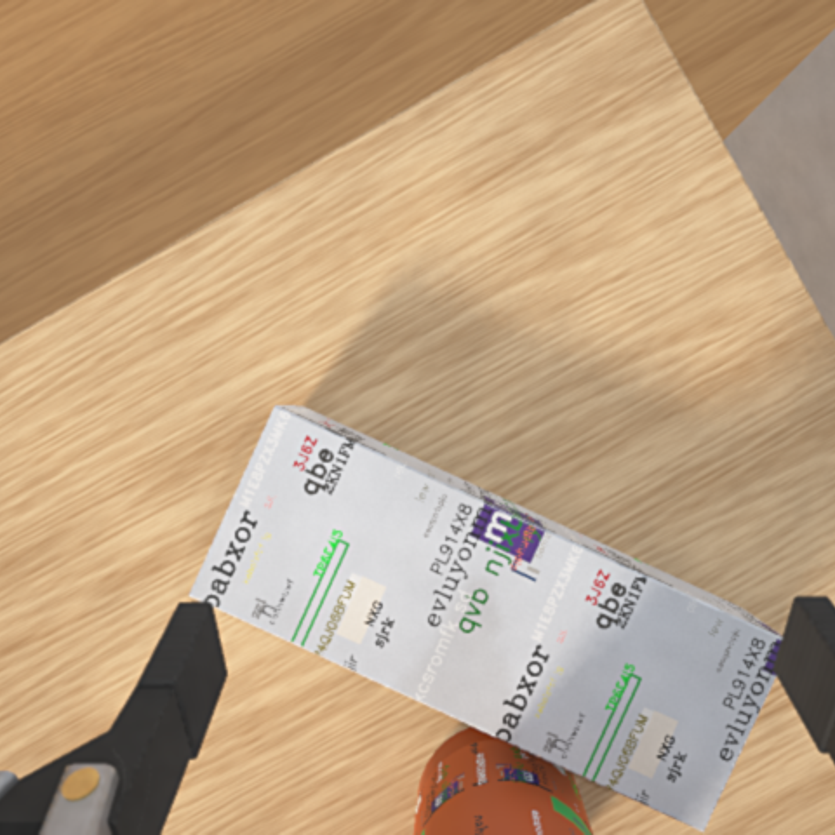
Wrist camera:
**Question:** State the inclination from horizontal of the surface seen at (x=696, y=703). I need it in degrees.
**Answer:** 0 degrees

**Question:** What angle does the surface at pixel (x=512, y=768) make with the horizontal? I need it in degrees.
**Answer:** 90 degrees

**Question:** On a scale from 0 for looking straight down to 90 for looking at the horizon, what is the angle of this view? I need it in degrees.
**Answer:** 3 degrees

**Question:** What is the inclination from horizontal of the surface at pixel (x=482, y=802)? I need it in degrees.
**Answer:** 90 degrees

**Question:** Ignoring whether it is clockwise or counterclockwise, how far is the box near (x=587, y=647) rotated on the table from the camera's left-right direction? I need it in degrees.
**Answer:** 25 degrees

